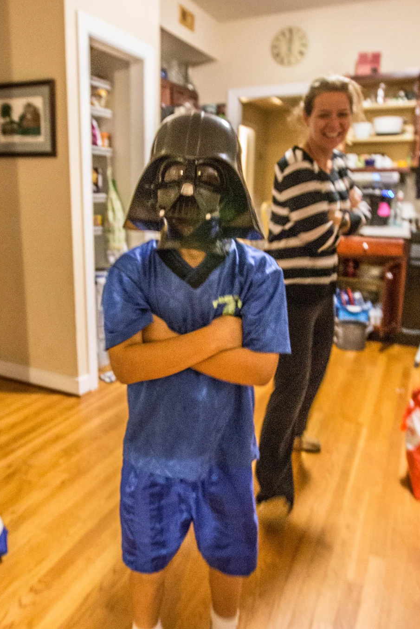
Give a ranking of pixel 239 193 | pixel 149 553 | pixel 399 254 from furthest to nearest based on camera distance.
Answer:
1. pixel 399 254
2. pixel 149 553
3. pixel 239 193

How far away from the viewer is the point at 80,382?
8.86 feet

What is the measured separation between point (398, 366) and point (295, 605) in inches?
90.9

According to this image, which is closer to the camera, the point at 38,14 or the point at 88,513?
the point at 88,513

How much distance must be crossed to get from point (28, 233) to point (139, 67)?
130cm

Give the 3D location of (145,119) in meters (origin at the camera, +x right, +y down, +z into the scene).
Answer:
(-0.42, -1.27, 3.04)

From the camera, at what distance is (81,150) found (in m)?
2.51

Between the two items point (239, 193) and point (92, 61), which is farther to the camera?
point (92, 61)

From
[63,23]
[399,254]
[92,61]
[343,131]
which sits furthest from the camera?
[399,254]

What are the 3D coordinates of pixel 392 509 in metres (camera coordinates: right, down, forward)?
(0.69, 0.74, 1.89)

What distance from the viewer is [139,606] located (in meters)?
1.06

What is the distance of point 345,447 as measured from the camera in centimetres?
230

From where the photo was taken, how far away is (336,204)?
1.54 metres

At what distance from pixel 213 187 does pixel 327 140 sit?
87 cm

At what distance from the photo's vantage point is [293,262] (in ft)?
5.06

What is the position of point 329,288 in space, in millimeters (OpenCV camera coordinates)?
(393, -89, 1613)

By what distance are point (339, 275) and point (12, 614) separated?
3569mm

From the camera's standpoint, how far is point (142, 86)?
300 cm

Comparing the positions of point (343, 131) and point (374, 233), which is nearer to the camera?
point (343, 131)

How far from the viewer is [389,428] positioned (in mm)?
2511

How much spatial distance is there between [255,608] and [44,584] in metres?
0.63

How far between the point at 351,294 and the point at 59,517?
283 centimetres

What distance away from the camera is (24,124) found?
252 cm
